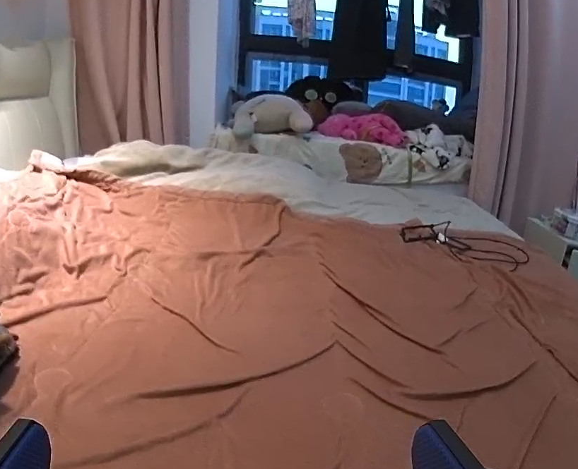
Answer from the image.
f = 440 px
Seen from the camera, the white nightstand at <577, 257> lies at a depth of 1.5 m.
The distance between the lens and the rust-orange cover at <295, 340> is 0.7 m.
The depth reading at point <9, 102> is 1.3 m.
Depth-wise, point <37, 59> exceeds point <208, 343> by 0.8 m.
